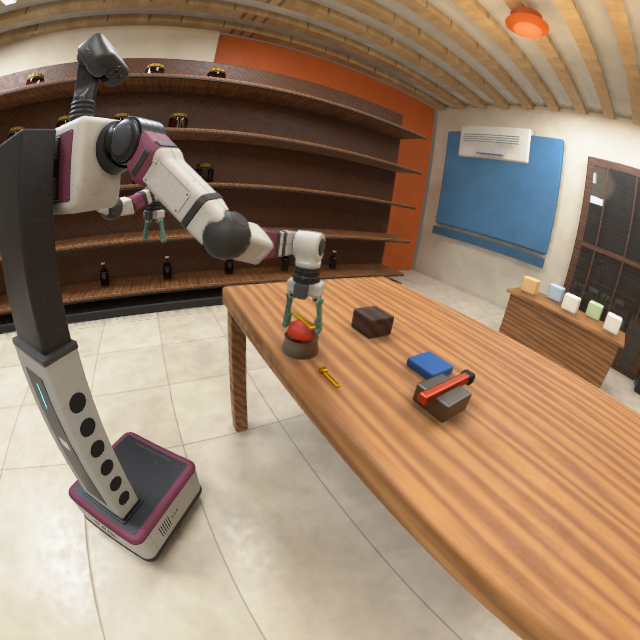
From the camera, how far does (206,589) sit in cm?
69.8

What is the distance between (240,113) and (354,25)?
1.683 m

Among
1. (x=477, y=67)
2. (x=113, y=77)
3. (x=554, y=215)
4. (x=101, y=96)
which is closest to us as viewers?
(x=113, y=77)

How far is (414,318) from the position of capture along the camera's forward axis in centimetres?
114.4

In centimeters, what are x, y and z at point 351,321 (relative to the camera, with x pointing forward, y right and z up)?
(104.3, 11.0, -0.5)

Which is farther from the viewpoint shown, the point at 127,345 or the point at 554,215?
the point at 554,215

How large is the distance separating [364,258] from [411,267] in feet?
6.809

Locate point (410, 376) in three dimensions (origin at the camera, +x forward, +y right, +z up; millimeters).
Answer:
(753, 237, -148)

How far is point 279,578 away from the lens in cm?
79.6

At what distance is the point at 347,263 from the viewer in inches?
169.94

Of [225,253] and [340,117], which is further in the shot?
[340,117]

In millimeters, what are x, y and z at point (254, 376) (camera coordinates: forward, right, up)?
(1979, -445, -384)

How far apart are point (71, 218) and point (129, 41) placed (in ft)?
7.202

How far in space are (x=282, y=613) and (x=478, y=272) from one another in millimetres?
5122

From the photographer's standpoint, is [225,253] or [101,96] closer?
[225,253]

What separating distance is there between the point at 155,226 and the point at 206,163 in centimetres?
86.9

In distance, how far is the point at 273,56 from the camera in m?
2.839

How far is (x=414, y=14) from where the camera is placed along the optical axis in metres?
1.824

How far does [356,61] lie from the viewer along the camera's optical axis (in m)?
3.191

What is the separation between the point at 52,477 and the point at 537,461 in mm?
1853

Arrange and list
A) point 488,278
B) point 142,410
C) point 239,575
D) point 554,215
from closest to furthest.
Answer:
1. point 239,575
2. point 142,410
3. point 554,215
4. point 488,278

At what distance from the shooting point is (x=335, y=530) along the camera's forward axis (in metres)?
1.022

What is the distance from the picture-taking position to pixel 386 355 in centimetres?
84.5
